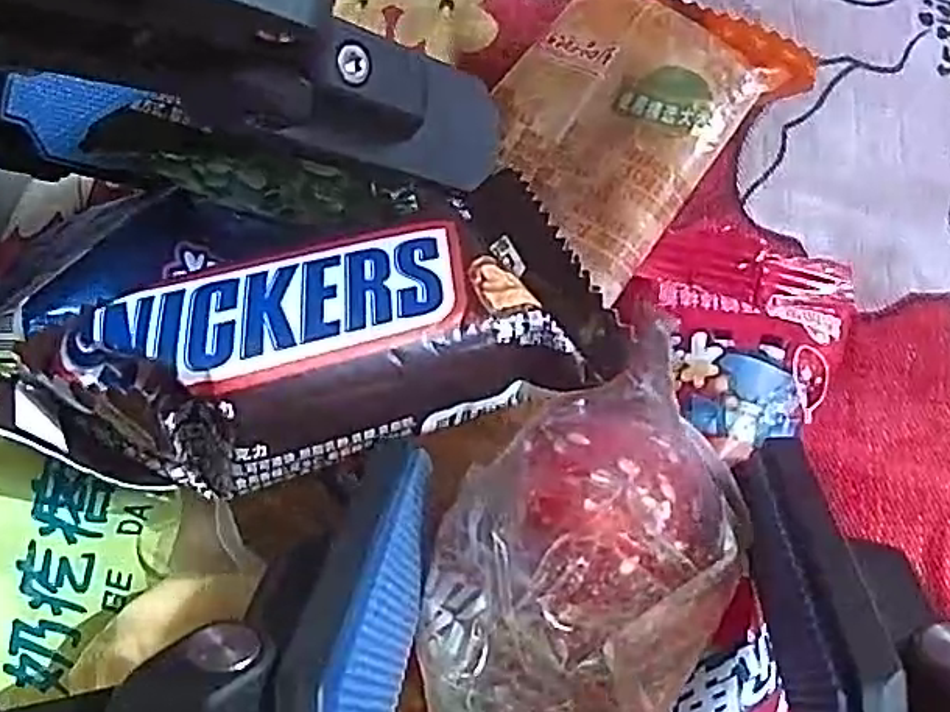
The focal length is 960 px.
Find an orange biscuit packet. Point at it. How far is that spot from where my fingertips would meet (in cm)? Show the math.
Where the fingertips would meet: pixel (601, 481), depth: about 12.9 cm
Orange biscuit packet: pixel (637, 126), depth: about 14.4 cm
Ahead = object depth - fingertip depth = 14.4 - 12.9 = 1.5 cm
Right of the fingertips: about 0.6 cm
Down from the fingertips: about -5.0 cm
Total distance = sqrt(ahead^2 + right^2 + down^2) = sqrt(1.5^2 + 0.6^2 + (-5.0)^2) = 5.3 cm
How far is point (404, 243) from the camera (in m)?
0.125
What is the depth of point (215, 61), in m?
0.097
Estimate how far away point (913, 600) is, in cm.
8.5
